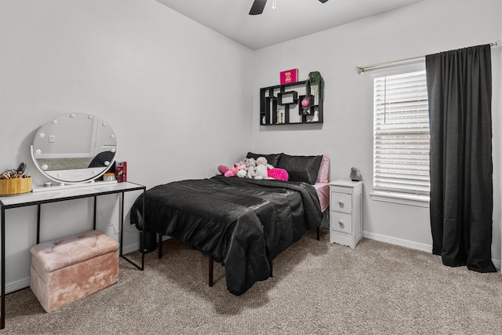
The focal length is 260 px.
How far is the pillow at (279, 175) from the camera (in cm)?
332.9
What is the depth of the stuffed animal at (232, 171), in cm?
345.5
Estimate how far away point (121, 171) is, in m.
2.568
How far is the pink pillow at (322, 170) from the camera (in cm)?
340.4
